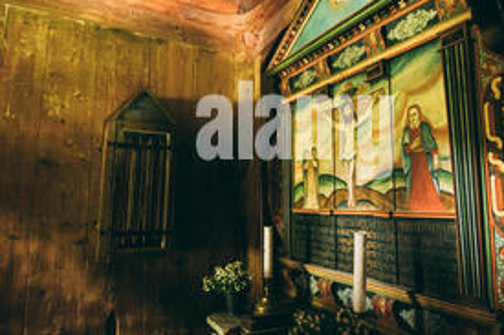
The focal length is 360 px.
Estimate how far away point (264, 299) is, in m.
2.871
